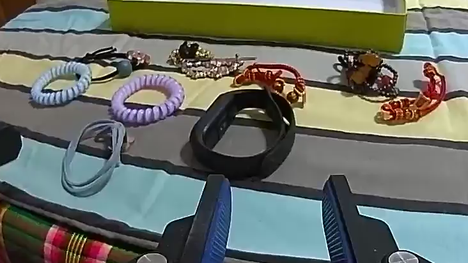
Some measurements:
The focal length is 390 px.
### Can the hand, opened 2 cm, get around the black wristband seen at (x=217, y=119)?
No

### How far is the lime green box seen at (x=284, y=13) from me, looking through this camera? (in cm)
Roughly 31.8 cm.

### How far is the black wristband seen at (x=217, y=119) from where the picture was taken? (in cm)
Approximately 23.0 cm.

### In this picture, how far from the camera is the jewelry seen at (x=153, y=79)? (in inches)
11.0 in.

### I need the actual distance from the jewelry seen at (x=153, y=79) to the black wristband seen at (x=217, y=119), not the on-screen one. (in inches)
Straight line: 3.1 in.

